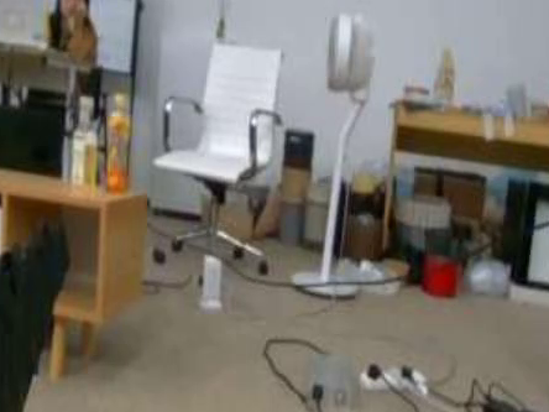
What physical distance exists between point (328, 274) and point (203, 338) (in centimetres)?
103.2

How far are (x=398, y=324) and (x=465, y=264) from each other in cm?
121.7

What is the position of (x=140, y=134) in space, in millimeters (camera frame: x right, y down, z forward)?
(-1029, -408, 4613)

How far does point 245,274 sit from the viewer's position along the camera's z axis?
3031 mm

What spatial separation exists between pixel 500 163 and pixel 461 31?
95.0 centimetres

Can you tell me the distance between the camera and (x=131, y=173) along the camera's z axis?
15.227ft

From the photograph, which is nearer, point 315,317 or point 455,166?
point 315,317

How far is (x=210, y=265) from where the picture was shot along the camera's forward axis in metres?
2.461

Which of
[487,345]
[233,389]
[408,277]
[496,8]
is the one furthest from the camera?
[496,8]

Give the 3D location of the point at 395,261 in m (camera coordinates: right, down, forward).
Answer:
(0.683, 0.241, 3.412)

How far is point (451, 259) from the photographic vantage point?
3.231 metres

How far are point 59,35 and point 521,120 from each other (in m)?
2.622

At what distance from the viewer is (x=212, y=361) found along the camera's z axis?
189.3cm

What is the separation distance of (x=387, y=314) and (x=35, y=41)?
191.6cm

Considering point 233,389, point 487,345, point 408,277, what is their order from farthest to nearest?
point 408,277 → point 487,345 → point 233,389

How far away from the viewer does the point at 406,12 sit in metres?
4.392

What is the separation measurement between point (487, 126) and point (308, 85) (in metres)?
1.460

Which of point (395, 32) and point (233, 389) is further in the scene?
point (395, 32)

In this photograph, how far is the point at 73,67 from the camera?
3120 mm

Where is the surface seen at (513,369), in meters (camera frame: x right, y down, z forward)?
(0.884, 0.454, 2.204)

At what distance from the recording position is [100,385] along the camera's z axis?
162.1 cm

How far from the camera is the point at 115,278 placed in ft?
5.380

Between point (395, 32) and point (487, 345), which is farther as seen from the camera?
point (395, 32)
